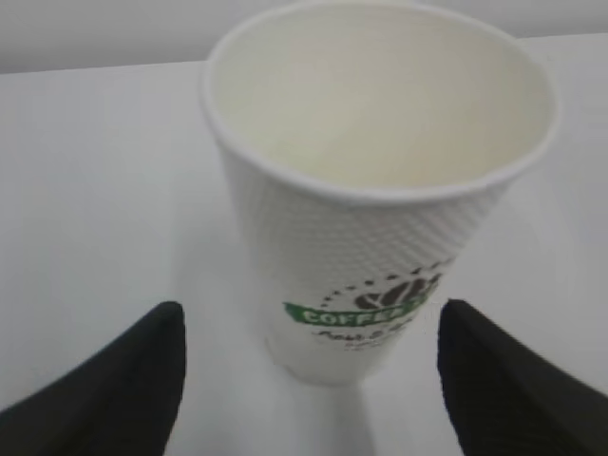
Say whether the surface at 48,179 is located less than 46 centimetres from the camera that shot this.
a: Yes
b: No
a
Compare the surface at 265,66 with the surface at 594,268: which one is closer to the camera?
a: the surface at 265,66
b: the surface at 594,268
a
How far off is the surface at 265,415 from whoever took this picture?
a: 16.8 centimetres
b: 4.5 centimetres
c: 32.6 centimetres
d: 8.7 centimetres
a
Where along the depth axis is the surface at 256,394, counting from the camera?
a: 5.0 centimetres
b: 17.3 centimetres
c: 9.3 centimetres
b
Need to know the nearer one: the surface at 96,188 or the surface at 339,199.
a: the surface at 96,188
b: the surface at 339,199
b
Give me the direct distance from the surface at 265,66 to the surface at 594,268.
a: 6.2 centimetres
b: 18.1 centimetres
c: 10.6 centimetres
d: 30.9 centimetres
b
